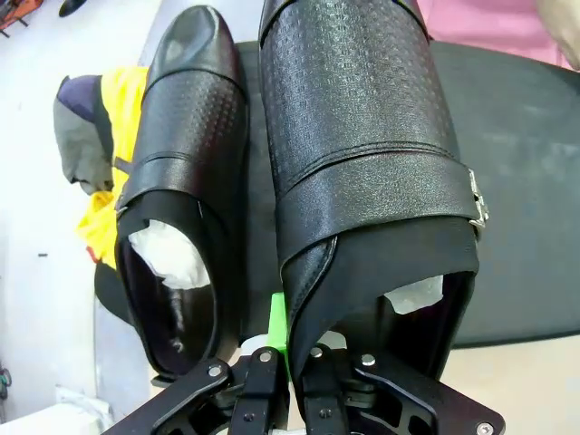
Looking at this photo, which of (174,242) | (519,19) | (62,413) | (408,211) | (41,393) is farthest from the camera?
(41,393)

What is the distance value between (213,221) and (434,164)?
4.78 inches

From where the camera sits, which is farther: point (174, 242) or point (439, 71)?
point (439, 71)

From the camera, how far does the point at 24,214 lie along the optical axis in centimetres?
145.7

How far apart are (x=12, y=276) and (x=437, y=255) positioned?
2.179 meters

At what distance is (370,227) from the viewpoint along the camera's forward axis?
0.085m

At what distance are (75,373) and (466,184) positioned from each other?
182.5 centimetres

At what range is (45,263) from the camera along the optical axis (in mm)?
1387

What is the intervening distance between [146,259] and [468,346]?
0.859 ft

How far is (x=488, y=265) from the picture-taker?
0.766 feet

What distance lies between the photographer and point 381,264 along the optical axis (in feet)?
0.273

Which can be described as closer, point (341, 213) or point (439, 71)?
point (341, 213)

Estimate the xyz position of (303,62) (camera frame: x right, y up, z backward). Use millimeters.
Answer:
(3, 55, -103)

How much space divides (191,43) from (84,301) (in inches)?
60.50

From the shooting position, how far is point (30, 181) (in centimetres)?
148.3

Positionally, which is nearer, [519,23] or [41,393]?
[519,23]

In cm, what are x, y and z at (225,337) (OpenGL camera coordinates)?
(-4.0, -6.8, -18.4)

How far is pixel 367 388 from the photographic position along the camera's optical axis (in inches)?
3.60

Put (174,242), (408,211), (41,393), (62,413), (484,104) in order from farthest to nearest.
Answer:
(41,393) > (62,413) > (484,104) > (174,242) > (408,211)

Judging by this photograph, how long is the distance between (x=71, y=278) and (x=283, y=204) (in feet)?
5.523

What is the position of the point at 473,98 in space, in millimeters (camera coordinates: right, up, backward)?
(142, 98, -221)

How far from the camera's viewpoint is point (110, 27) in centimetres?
157.8

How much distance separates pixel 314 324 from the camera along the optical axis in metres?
0.091
